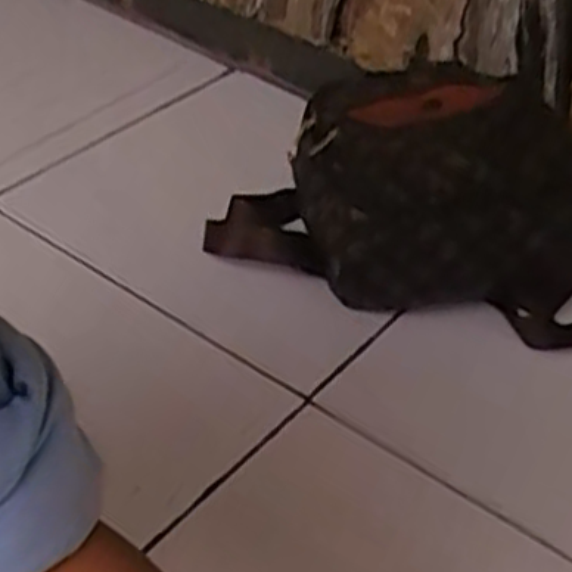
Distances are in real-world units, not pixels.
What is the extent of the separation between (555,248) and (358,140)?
0.199m

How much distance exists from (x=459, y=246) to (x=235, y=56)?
449mm

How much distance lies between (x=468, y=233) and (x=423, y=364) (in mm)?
118

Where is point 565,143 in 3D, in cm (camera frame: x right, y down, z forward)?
(25.1, -12.7, 87.2)

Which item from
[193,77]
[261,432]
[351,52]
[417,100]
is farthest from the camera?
[193,77]

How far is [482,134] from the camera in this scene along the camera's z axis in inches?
33.33

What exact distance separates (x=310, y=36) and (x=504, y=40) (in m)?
0.229

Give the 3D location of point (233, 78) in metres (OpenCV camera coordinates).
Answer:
(-0.062, -0.242, 1.153)

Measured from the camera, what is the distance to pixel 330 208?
0.827 m

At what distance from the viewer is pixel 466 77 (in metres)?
0.958

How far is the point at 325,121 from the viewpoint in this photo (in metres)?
0.943

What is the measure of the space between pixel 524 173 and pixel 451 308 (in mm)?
131

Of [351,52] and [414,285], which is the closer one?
[414,285]

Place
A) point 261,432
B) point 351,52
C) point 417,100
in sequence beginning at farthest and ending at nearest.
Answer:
point 351,52 → point 417,100 → point 261,432

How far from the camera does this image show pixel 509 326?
848 mm

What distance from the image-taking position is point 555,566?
0.683m

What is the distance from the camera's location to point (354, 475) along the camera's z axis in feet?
2.457

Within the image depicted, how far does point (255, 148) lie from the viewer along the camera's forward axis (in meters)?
1.130

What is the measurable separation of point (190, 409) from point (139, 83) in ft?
1.765

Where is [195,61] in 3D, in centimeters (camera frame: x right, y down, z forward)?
(-10.9, -26.8, 117.8)

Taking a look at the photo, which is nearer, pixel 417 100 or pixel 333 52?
pixel 417 100

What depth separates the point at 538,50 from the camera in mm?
933

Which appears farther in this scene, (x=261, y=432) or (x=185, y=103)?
(x=185, y=103)
